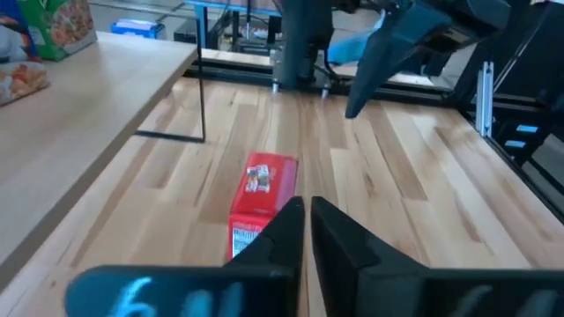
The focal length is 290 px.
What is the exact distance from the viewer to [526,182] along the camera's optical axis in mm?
462

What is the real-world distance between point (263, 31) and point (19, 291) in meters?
3.07

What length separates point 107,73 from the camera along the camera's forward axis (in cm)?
26.9

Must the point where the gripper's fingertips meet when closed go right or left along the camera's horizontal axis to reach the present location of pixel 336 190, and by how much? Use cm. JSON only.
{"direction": "right", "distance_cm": 6.2}

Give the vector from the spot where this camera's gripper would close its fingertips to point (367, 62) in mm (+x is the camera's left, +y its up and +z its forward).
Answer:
(-42, 81, 68)

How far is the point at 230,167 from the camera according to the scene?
16.01 inches

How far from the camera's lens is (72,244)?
28.8cm

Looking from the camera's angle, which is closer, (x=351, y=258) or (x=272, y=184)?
(x=351, y=258)

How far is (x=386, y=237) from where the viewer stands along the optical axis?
342mm

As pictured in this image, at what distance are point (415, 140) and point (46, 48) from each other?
0.54 m

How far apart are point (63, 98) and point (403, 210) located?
0.39 m

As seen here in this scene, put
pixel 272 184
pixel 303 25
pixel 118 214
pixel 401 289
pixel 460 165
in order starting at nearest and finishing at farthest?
pixel 401 289 < pixel 303 25 < pixel 272 184 < pixel 118 214 < pixel 460 165

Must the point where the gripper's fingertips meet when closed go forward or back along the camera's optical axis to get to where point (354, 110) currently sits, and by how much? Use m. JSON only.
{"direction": "forward", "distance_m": 0.072}

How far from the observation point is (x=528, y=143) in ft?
2.24

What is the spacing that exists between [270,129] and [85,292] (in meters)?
0.47

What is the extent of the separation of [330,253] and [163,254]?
0.26 m

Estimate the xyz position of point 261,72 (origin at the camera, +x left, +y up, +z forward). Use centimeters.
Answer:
(5.2, 20.3, 65.3)

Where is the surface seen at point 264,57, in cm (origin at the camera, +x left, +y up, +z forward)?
(5.1, 27.8, 76.3)

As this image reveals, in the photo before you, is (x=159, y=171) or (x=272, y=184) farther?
(x=159, y=171)

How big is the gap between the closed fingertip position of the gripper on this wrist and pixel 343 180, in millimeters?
312

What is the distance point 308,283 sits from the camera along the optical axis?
28.5 centimetres

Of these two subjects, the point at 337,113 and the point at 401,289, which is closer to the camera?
the point at 401,289

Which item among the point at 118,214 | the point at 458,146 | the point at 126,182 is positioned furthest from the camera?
the point at 458,146

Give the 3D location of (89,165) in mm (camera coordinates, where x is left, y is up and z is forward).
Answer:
(118, -3, 172)

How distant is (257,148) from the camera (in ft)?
1.48

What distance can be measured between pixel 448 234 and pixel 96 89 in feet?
1.36

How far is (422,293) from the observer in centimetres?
3.8
